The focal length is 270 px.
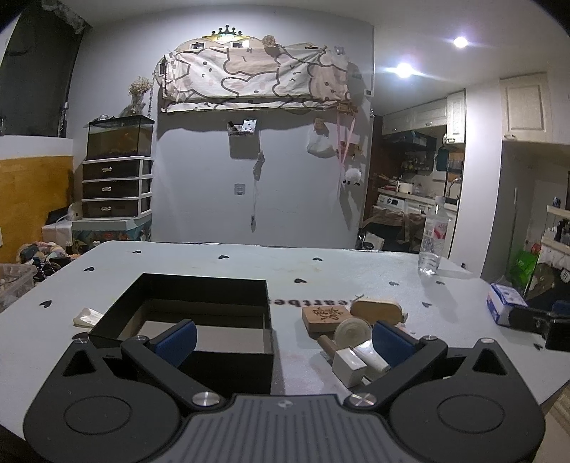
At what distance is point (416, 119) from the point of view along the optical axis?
7.842 ft

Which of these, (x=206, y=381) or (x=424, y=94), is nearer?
(x=206, y=381)

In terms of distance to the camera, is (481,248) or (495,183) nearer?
(495,183)

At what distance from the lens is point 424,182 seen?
2.941 m

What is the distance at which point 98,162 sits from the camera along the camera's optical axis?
3.068 feet

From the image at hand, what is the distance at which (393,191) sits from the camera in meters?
2.860

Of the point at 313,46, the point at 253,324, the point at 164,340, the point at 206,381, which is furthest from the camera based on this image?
the point at 313,46

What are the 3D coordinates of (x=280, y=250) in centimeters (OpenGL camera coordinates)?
(-1.0, 2.7, -77.5)

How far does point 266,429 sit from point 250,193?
132.2 cm

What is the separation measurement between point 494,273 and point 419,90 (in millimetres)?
1780

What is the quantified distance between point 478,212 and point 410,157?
6.145ft

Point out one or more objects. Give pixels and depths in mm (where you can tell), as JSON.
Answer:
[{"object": "white charger", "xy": [351, 365], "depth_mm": 276}, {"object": "black open box", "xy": [200, 321]}, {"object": "engraved wooden block", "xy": [325, 316], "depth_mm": 400}, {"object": "clear water bottle", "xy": [434, 237]}, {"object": "small white wrapper", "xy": [87, 316], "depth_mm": 328}, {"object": "blue-and-white tissue pack", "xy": [504, 303], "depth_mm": 399}]

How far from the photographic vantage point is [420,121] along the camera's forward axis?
232.4cm

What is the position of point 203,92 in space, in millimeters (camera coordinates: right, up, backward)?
(-390, 812, -1061)

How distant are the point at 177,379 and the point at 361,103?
147.9 cm

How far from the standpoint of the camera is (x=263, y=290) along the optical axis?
1.294 ft

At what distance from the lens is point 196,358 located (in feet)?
0.731

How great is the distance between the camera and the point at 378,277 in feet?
2.059
